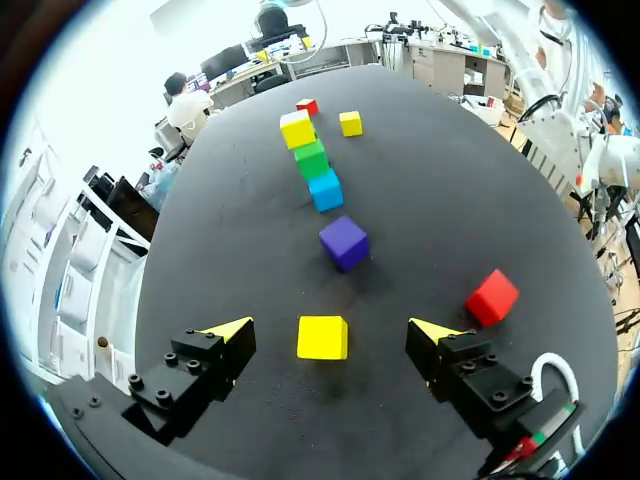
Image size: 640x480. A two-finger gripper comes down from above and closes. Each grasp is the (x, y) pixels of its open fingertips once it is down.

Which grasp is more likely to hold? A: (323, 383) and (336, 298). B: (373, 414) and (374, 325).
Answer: A

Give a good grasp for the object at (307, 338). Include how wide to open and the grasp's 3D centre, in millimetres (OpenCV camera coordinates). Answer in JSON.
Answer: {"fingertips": [[296, 339], [361, 339]], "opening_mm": 52, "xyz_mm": [-2, 74, 151]}

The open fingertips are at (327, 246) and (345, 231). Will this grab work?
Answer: No

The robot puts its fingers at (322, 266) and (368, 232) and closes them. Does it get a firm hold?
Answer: Yes

